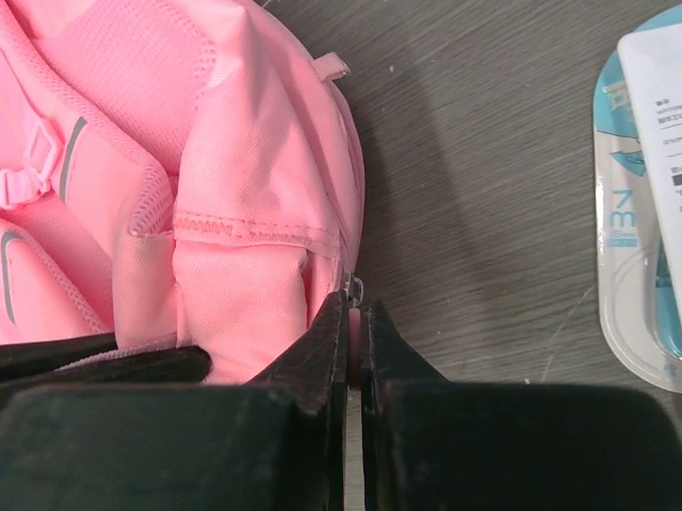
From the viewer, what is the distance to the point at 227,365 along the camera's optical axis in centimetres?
16.4

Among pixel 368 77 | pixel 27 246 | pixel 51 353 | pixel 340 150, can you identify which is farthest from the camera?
pixel 368 77

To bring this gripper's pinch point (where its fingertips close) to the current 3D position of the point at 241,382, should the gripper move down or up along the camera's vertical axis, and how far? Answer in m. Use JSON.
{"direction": "down", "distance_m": 0.028}

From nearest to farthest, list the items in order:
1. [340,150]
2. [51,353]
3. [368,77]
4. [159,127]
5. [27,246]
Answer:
[51,353] → [340,150] → [159,127] → [27,246] → [368,77]

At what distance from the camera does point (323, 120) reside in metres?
0.177

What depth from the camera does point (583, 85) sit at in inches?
8.50

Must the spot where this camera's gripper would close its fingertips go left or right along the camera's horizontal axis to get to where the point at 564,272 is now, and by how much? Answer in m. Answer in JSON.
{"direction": "right", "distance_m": 0.106}

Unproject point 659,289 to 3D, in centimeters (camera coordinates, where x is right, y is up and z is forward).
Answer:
(13.5, -1.4, 18.6)

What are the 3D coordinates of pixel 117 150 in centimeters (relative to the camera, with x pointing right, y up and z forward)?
(-9.3, 4.4, 19.8)

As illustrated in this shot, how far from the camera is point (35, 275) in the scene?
22.1 centimetres

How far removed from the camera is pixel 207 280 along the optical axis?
149mm

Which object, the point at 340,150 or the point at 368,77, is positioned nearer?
the point at 340,150

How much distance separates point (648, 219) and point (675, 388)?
0.250 ft

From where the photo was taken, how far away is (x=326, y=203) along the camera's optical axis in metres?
0.160

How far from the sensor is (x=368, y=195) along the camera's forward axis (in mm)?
283

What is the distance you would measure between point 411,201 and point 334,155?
102 millimetres

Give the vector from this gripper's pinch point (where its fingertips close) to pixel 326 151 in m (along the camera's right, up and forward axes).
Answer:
(-0.010, 0.057, 0.025)

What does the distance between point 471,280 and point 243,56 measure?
0.160m

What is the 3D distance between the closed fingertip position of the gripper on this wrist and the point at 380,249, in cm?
13.3

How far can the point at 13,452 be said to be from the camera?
0.033 m

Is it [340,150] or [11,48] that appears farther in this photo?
[11,48]

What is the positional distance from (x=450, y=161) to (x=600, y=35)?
9.2 cm

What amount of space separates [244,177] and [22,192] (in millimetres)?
155

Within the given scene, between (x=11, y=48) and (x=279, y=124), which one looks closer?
(x=279, y=124)

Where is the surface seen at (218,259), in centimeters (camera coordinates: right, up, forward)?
(-3.8, -0.1, 14.7)

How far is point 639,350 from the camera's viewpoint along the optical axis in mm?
203

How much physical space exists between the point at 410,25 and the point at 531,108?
0.089 metres
